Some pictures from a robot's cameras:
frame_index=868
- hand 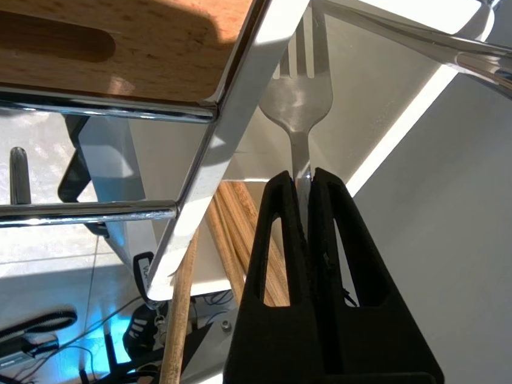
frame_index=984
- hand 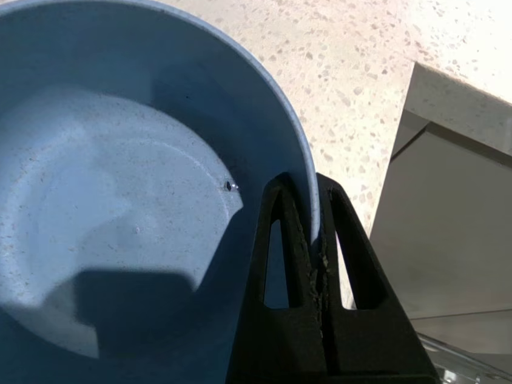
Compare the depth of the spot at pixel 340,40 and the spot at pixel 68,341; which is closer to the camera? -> spot at pixel 68,341
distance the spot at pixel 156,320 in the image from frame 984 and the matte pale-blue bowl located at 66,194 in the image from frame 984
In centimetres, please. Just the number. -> 6.0
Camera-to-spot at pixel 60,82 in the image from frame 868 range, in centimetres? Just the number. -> 9.5
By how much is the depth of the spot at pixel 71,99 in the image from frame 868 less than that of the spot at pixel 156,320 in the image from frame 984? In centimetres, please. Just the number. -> 5.5
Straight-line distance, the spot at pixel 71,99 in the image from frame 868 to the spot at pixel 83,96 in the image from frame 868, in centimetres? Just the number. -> 0.3
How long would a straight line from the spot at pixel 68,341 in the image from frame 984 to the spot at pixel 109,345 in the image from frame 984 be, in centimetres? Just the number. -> 1.4
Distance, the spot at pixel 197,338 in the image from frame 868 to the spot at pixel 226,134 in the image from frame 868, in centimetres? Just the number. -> 34.3
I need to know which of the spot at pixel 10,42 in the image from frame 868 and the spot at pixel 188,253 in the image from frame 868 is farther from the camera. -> spot at pixel 188,253 in the image from frame 868
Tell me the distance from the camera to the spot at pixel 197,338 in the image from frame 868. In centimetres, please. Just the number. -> 40.8
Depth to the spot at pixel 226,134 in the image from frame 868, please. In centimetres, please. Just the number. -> 11.4
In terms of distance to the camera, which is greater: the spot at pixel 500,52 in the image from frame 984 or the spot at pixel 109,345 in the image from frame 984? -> spot at pixel 500,52 in the image from frame 984
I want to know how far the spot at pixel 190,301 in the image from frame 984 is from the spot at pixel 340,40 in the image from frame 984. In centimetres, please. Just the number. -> 14.7
